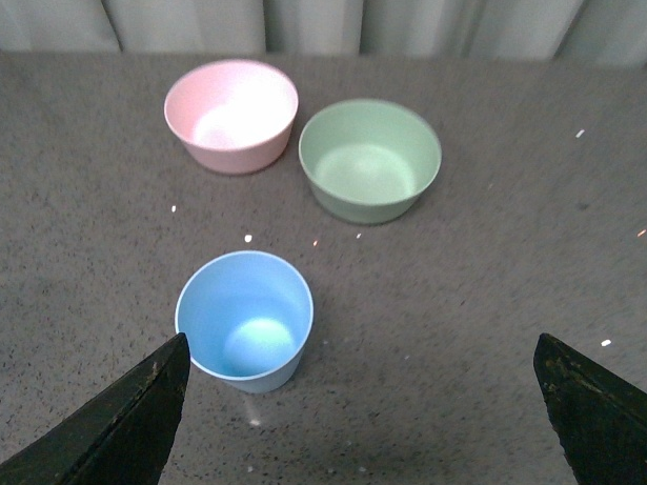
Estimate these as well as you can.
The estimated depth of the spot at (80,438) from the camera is 6.5 cm.
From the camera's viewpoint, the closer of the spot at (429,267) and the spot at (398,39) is the spot at (429,267).
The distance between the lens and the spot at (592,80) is 48.8 cm.
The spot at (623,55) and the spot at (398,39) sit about 27.5 cm from each other.
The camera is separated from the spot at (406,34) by 50.7 cm.
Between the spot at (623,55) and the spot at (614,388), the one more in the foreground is the spot at (614,388).
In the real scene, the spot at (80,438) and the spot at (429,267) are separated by 30.4 cm, point to point.
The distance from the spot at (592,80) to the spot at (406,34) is 22.3 cm.
